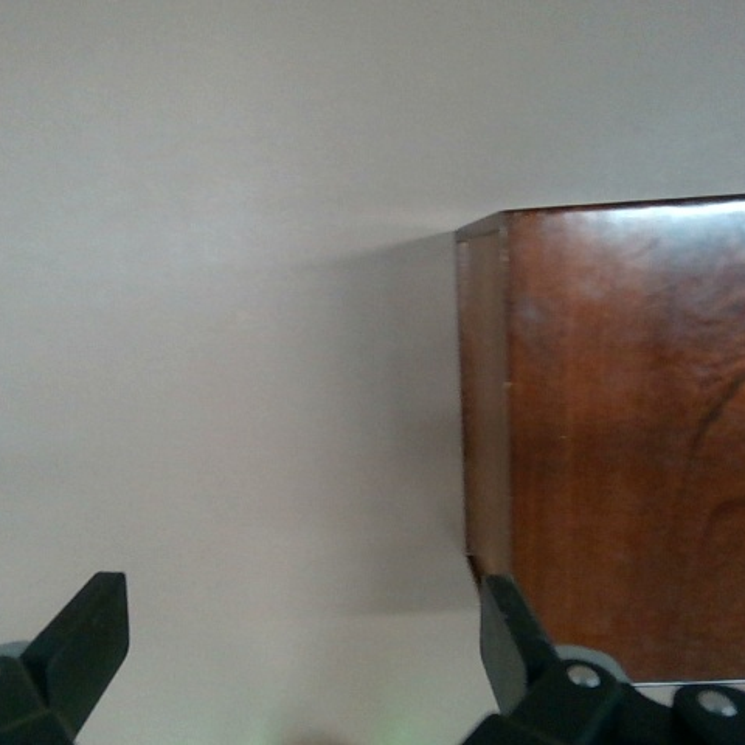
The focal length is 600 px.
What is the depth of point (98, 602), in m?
0.134
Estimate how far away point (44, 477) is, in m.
0.650
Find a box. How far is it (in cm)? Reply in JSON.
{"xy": [661, 435], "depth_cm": 40.1}
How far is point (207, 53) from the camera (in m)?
0.569
